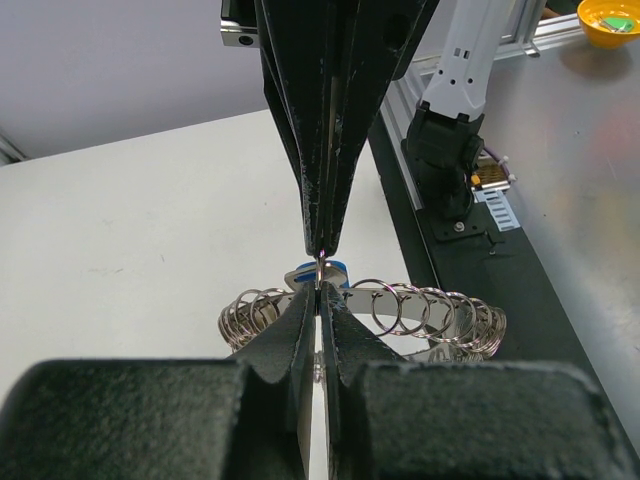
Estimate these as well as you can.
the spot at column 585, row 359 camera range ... 17 in.
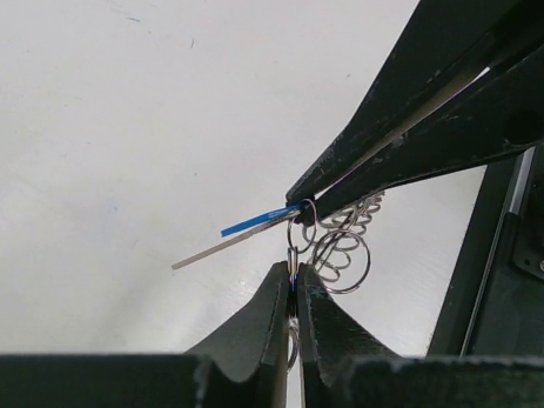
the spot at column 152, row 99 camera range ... 18 in.
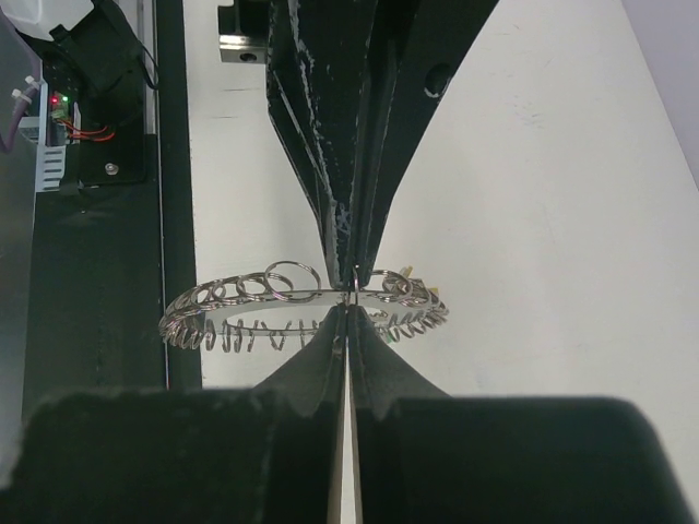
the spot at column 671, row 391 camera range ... 20 in.
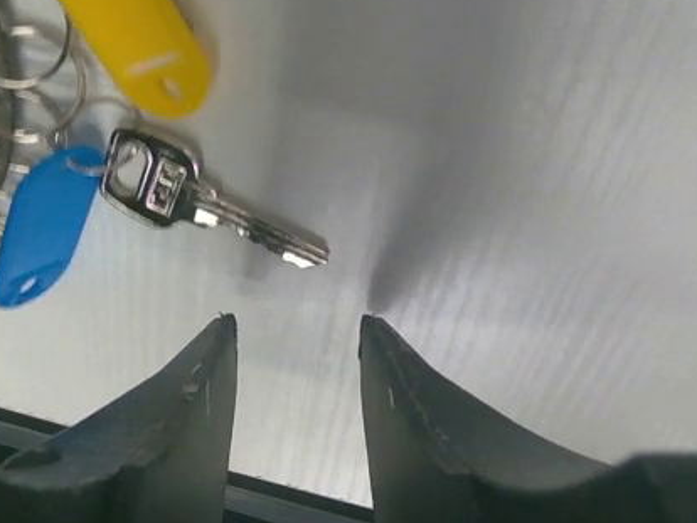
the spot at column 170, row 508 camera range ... 3 in.
